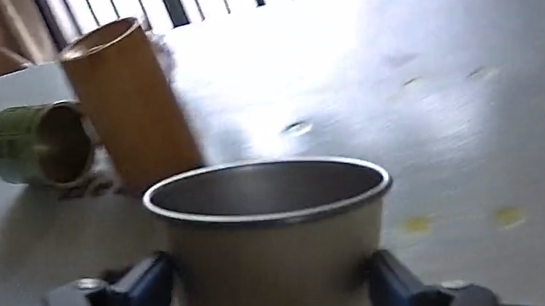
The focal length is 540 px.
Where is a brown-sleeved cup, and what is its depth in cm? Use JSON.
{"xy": [112, 68], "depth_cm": 34.8}
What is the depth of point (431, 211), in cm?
28.7
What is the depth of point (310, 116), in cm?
41.6
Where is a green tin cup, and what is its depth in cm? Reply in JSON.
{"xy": [44, 146], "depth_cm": 41.5}
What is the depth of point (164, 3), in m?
2.354
